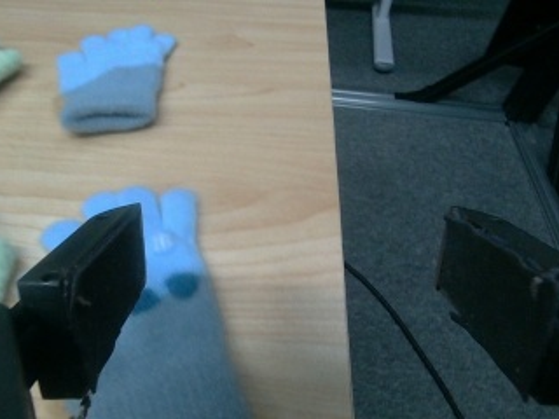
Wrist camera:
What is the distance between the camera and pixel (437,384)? From the viewpoint of this photo, pixel (437,384) is 30.3 in away.
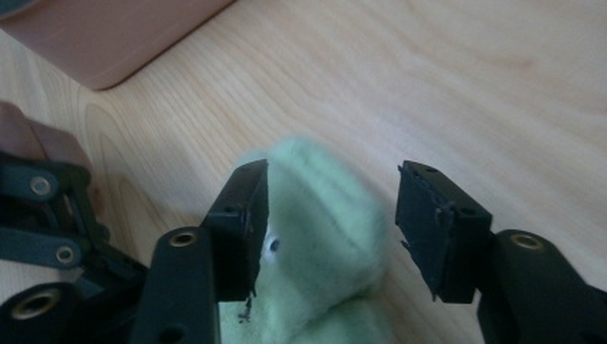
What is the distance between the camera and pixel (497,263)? From the viewpoint of this photo, pixel (497,263) is 2.5 in away.
